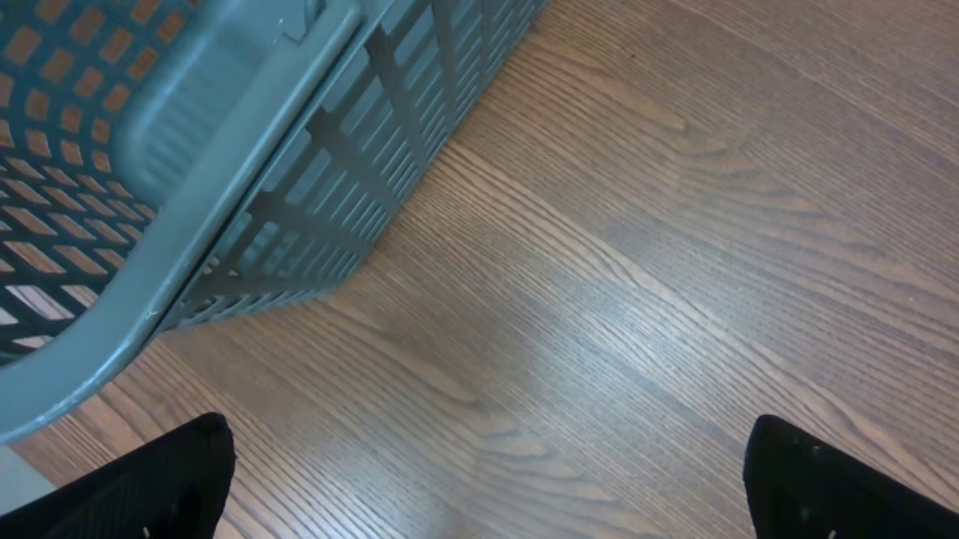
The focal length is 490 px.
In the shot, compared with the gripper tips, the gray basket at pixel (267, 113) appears higher.
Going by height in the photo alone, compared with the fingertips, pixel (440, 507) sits lower.
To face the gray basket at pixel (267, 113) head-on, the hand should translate 6.1 cm left and 5.2 cm up.
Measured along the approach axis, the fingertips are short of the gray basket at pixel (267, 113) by 7.4 cm.
